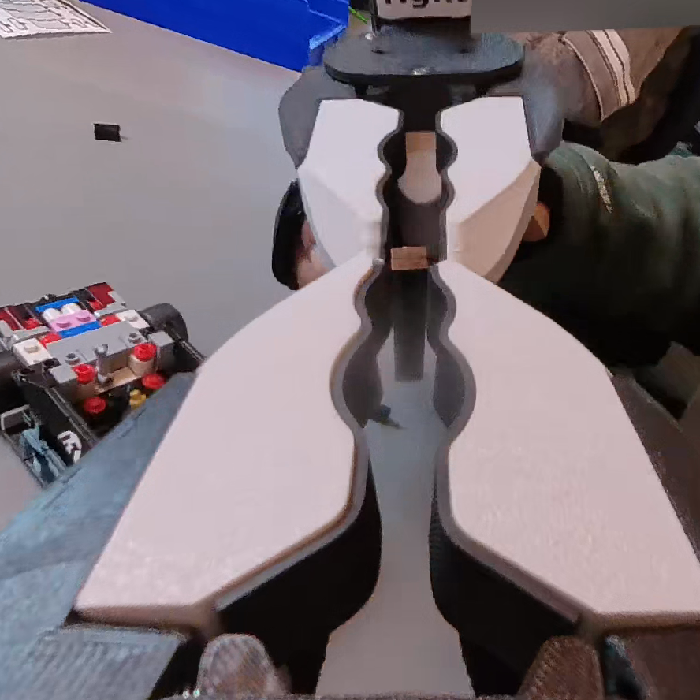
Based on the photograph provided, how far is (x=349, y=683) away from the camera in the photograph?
0.21m

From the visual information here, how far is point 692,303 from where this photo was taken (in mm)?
351

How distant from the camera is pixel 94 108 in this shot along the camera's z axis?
473 mm

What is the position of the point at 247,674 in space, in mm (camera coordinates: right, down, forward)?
(-9, 29, 60)

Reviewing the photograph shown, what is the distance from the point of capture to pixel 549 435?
8.2 centimetres

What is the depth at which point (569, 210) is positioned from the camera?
320mm

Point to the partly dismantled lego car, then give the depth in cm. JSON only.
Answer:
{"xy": [81, 365], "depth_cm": 24.8}

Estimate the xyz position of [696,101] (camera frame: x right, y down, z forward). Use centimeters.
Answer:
(56.9, -40.8, 96.0)

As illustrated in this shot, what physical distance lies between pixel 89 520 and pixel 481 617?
0.04m

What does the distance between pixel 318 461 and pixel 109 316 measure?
0.729 ft

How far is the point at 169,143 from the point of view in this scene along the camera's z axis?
462 millimetres

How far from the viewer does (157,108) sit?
50.0 cm

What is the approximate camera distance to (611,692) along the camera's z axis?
0.199 feet
